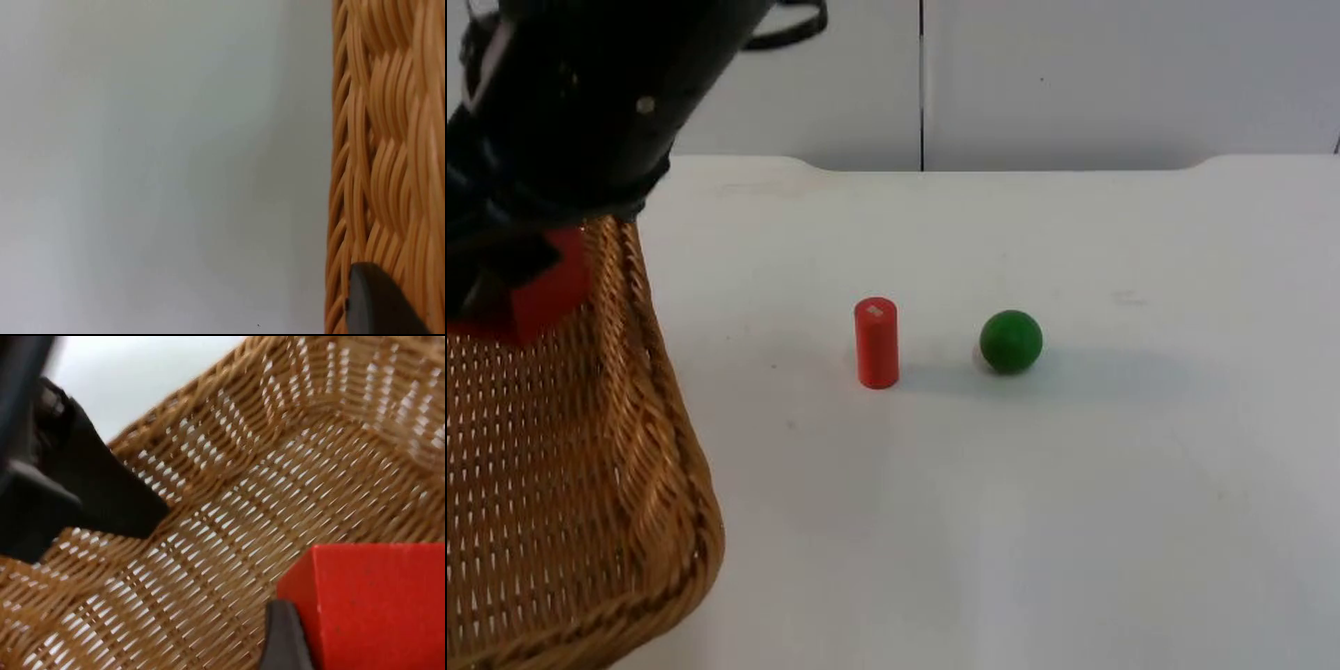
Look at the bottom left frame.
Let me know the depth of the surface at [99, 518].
Estimated at 19.0 centimetres.
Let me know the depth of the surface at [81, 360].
Estimated at 40.9 centimetres.
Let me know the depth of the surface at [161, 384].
Estimated at 39.3 centimetres.
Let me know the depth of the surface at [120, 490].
Estimated at 18.9 centimetres.
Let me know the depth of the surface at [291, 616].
Estimated at 10.2 centimetres.
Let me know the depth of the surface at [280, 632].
Estimated at 9.4 centimetres.
